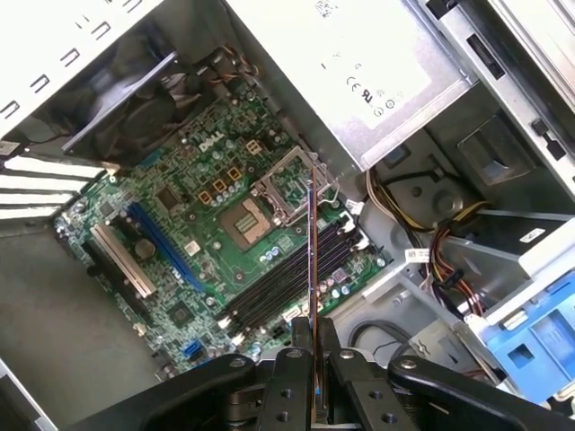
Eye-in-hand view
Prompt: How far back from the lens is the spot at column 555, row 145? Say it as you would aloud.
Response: Nineteen centimetres

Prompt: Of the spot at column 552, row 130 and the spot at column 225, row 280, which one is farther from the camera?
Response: The spot at column 225, row 280

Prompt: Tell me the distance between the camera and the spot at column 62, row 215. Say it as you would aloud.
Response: Thirty-six centimetres

